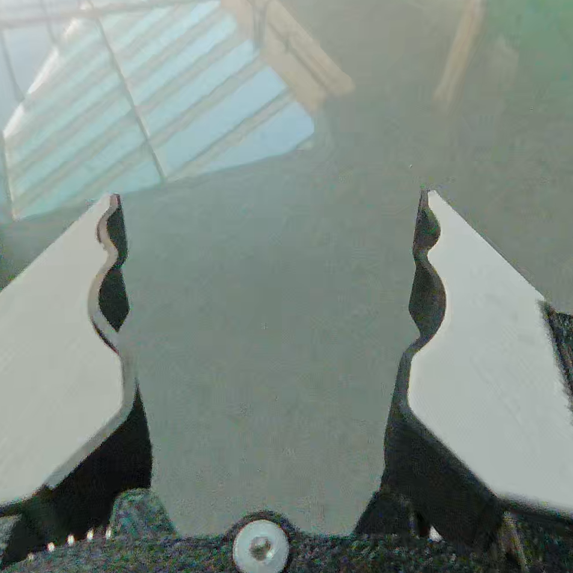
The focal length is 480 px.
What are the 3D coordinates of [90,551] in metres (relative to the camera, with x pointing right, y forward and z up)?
(-0.021, 0.054, -0.028)

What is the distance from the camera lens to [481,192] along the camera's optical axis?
0.284 m

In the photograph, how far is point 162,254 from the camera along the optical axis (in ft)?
0.804

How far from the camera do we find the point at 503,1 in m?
0.436

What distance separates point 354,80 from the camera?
13.67 inches

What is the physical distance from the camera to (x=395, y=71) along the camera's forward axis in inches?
14.03

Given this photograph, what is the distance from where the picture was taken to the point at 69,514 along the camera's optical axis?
66 mm

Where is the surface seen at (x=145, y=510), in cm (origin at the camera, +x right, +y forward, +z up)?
(-1.7, 6.1, -2.7)

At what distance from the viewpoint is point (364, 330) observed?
22.6cm

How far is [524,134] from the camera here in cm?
31.8

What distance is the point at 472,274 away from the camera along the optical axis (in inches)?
3.98
